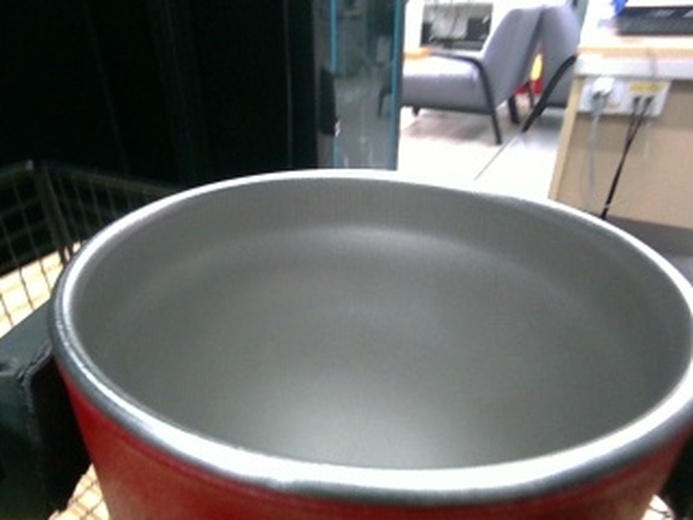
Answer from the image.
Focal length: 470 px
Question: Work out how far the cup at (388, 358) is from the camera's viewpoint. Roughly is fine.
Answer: The camera is separated from the cup at (388, 358) by 143 mm.

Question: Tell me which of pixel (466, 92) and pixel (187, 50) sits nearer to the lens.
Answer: Between pixel (466, 92) and pixel (187, 50), the lens is nearest to pixel (187, 50).

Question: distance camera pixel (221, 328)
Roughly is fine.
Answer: Pixel (221, 328) has a depth from the camera of 125 mm.

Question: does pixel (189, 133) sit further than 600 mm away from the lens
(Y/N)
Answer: Y

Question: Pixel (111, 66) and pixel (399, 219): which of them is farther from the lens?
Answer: Comparing pixel (111, 66) with pixel (399, 219), the object at greater depth is pixel (111, 66).

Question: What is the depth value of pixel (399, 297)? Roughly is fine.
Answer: The camera sees pixel (399, 297) at a depth of 143 mm.

